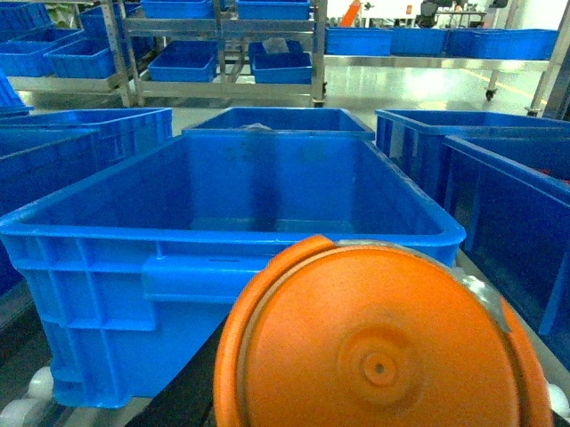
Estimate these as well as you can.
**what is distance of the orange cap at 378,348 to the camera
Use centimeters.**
7.1

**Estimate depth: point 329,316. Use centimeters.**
7.4

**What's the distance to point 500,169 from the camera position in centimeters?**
44.7

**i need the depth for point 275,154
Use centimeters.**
62.0

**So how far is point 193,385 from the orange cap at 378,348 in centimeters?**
3.7

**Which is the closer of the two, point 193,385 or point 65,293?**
point 193,385

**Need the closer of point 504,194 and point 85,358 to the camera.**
point 85,358

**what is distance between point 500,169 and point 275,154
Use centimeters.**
34.1

